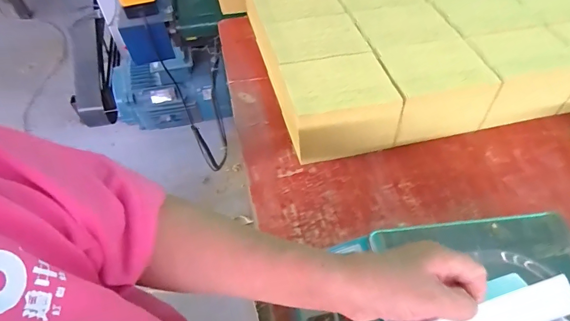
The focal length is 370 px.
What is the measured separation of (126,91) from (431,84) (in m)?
1.18

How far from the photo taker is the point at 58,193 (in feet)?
0.76

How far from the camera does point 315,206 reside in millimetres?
545

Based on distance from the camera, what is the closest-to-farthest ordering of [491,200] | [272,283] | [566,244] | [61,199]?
[61,199] < [272,283] < [566,244] < [491,200]

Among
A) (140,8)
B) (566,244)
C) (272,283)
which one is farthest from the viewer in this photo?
(140,8)

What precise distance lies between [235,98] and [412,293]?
19.78 inches

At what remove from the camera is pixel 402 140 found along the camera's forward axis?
60.6cm

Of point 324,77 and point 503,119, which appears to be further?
point 503,119

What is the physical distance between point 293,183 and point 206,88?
0.91 meters

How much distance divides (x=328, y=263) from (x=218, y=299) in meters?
0.97

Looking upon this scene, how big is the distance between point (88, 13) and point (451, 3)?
1346 millimetres

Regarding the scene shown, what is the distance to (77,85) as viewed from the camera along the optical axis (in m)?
1.79

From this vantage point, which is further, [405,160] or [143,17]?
[143,17]

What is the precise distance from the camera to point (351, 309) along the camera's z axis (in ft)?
0.96

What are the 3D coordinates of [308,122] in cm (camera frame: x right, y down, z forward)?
(3.4, -5.4, 52.2)

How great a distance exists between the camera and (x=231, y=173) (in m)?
1.59

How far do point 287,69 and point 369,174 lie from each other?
21.0 cm

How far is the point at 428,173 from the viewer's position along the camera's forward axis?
58.1cm

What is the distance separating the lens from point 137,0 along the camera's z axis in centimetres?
76.1

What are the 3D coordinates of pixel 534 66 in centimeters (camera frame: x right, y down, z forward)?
(39.8, -15.1, 58.4)

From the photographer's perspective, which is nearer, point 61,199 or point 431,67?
point 61,199

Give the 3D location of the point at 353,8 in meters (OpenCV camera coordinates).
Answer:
(0.126, -0.280, 0.671)

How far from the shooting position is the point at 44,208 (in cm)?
22.0
